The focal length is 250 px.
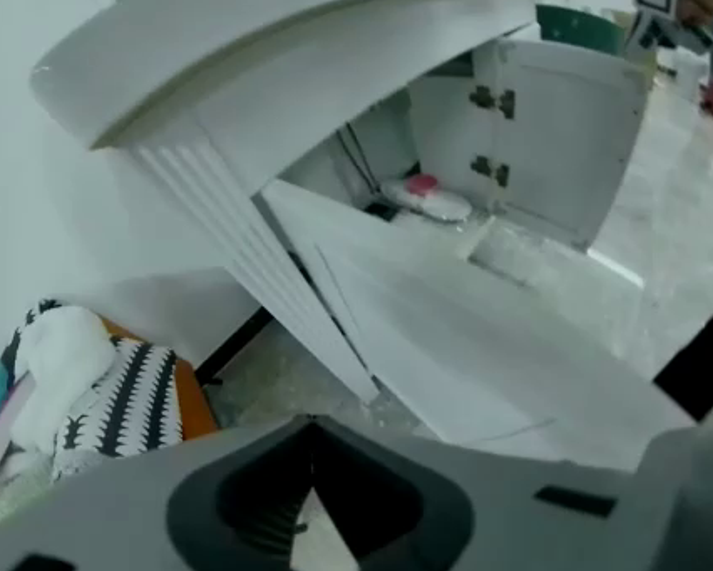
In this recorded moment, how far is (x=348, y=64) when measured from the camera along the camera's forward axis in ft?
0.586

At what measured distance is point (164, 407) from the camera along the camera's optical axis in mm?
380

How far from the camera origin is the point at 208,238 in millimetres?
179

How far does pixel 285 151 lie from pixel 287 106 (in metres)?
0.036

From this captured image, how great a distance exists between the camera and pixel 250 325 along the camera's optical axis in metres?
0.922

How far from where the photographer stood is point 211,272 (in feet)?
2.253

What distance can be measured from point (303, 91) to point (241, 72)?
0.053 m

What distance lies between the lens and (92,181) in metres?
0.333

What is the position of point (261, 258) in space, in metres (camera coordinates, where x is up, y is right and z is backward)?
(0.025, -0.087, -0.221)

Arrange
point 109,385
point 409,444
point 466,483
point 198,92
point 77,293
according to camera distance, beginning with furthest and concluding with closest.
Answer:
point 77,293
point 109,385
point 198,92
point 409,444
point 466,483

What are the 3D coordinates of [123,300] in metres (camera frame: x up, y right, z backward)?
(-0.037, -0.617, -0.502)

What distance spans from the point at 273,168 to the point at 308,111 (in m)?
0.055

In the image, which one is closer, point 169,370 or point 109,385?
point 109,385

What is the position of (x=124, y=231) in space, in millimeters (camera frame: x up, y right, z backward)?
(132, -531, -435)

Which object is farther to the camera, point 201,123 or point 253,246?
point 253,246

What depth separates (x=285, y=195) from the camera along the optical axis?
19.6cm

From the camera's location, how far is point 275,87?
0.148 meters

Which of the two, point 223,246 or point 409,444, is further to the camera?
point 223,246

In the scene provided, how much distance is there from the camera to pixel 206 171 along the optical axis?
0.489ft

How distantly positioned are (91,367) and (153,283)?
339 millimetres

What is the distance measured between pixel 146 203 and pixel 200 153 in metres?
0.494

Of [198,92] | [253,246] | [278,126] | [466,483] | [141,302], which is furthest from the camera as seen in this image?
[141,302]

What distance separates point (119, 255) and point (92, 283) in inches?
4.17
